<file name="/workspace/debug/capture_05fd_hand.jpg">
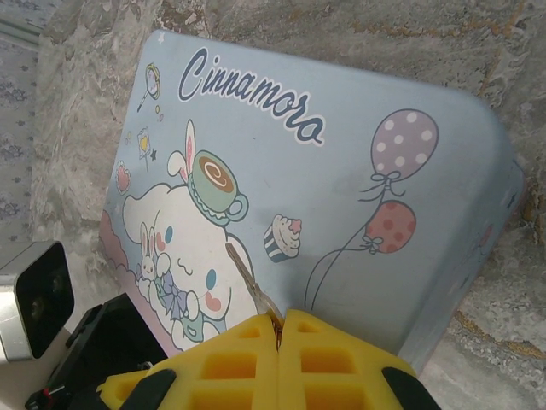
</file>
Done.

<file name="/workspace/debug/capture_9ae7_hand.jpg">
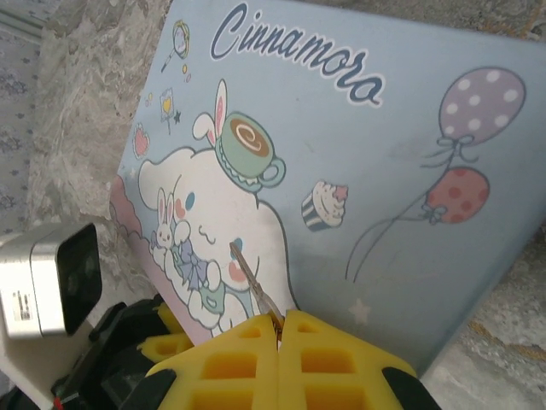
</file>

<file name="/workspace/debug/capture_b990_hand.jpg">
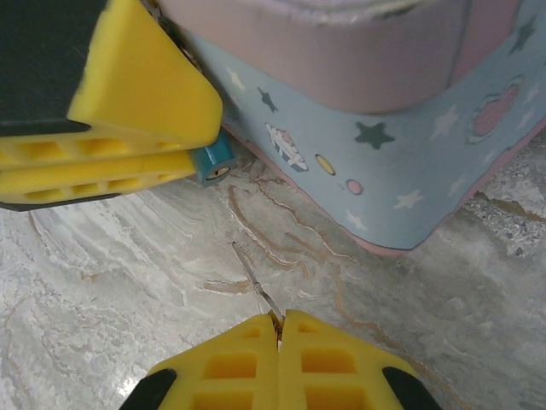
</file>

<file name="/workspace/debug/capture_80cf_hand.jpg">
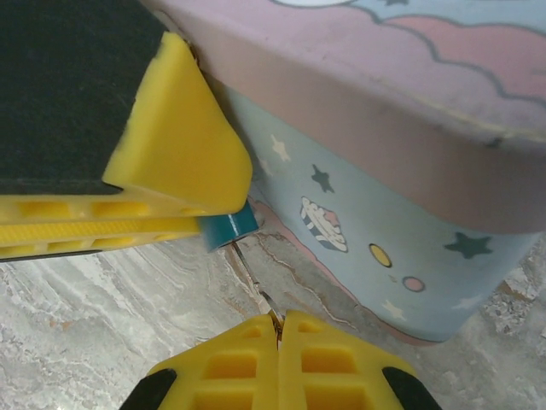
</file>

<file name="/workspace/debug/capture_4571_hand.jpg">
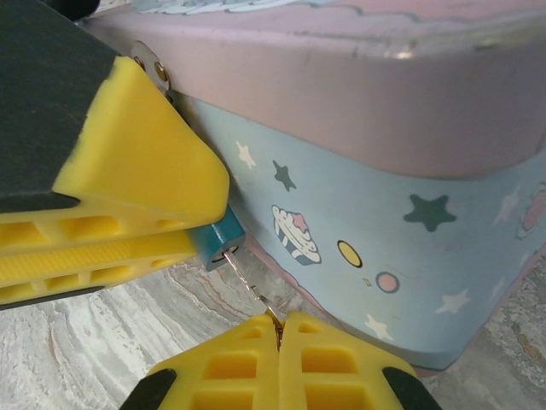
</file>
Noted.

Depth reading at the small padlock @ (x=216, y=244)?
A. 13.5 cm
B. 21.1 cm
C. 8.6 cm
C.

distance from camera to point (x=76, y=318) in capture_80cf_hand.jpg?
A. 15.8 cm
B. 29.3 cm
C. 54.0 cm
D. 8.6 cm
A.

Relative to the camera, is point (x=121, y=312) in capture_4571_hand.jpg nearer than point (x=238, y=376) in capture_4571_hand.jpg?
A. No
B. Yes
A.

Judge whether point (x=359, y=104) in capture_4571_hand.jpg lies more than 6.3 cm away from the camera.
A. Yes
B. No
B.

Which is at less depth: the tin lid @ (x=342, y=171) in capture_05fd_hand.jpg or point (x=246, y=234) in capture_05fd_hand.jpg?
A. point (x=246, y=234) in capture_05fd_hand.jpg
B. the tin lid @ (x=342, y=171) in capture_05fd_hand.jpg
B.

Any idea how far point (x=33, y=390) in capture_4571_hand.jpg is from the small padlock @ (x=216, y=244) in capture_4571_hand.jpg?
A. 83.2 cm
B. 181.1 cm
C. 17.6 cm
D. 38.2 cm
C.

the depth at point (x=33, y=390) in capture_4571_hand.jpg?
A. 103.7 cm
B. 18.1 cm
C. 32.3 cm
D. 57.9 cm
B.

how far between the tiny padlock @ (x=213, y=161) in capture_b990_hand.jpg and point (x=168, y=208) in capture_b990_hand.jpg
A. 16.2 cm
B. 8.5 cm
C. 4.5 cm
B.

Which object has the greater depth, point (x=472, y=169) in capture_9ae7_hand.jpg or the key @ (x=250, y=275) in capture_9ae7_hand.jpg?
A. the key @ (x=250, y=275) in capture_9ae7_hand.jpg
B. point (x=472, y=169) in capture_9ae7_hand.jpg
A.

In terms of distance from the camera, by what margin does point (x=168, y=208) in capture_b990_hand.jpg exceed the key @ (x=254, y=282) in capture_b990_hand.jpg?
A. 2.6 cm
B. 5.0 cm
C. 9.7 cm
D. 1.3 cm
A.

